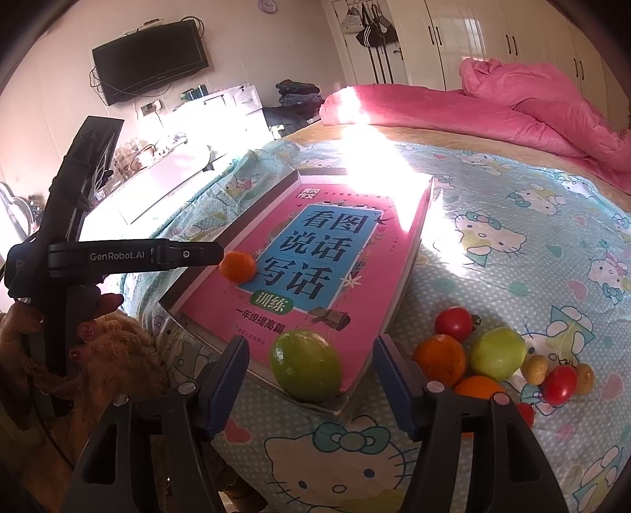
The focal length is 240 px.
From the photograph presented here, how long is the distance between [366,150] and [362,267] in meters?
0.363

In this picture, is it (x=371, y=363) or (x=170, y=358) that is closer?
(x=371, y=363)

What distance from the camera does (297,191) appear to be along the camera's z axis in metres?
0.376

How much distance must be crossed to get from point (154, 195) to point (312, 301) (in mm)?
1162

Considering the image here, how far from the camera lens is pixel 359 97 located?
0.678 m

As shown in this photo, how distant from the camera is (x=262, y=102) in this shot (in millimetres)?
1689

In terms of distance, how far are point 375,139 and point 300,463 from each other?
0.636 metres

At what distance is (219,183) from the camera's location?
0.547 metres

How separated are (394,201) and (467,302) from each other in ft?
0.550

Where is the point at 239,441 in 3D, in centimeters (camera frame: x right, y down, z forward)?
(-5.8, 13.1, 15.3)

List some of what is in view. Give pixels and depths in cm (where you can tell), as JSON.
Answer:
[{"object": "wall-mounted TV", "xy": [149, 59]}, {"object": "crumpled pink duvet", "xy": [532, 106]}, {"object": "big bed", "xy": [513, 245], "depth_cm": 20.4}]

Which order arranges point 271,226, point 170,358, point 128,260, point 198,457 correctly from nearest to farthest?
point 198,457 → point 128,260 → point 170,358 → point 271,226

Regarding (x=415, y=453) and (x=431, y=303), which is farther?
(x=431, y=303)

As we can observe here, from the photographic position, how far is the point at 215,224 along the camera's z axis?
389 mm

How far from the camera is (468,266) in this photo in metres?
0.203

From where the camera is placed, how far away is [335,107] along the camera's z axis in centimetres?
72.8

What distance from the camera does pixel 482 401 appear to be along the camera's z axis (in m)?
0.063

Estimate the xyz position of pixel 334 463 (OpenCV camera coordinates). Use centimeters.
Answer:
(1.4, 12.3, 12.4)
